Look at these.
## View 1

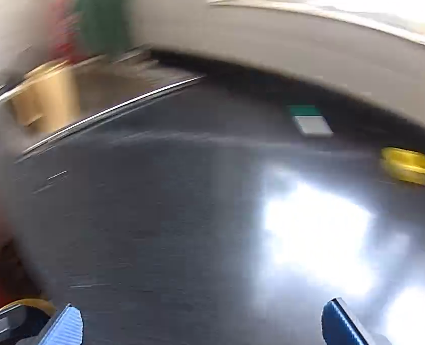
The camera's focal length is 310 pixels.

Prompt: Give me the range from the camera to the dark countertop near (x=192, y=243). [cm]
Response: 28.9 cm

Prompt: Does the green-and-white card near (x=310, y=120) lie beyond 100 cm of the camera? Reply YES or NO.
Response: NO

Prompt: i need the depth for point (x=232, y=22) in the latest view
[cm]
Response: 61.9 cm

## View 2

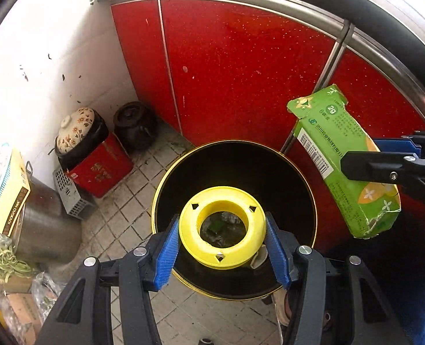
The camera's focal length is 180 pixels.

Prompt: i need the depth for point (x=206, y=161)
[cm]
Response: 31.2 cm

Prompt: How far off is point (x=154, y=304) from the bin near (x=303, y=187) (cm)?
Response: 71.2 cm

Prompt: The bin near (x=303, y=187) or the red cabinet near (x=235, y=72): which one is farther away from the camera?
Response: the red cabinet

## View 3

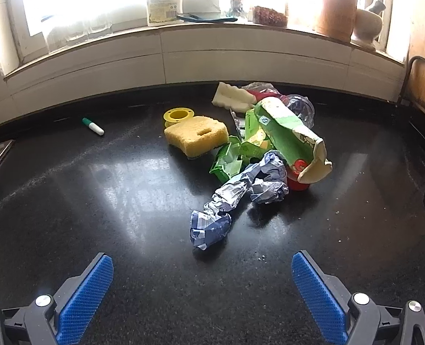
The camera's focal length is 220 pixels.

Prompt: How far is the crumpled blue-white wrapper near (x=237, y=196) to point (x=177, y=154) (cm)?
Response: 13.6 cm

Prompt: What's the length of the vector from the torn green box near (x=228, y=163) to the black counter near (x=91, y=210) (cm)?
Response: 19.6 cm

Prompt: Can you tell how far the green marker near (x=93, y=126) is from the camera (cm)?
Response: 39.8 cm

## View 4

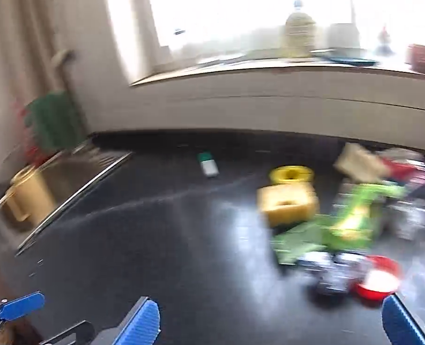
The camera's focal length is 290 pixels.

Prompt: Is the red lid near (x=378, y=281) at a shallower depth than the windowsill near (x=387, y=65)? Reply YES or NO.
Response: YES

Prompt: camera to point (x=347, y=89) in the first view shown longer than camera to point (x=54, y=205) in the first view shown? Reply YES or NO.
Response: YES

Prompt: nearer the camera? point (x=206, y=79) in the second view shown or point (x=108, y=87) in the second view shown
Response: point (x=206, y=79) in the second view shown

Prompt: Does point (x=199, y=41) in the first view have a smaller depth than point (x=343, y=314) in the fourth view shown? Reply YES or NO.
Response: NO

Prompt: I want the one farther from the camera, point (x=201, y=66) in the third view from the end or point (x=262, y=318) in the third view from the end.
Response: point (x=262, y=318) in the third view from the end

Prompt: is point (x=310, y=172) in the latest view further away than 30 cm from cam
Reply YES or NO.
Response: YES

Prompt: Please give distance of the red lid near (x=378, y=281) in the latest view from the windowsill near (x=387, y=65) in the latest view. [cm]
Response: 33.9 cm

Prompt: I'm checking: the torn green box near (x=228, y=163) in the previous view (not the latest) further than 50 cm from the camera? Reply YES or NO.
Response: NO

